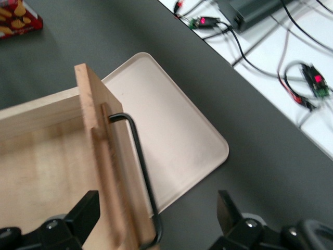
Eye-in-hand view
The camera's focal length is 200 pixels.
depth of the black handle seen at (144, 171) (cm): 24
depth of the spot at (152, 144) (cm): 52
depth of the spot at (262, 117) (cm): 51
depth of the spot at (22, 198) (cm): 29
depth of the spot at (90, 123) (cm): 20
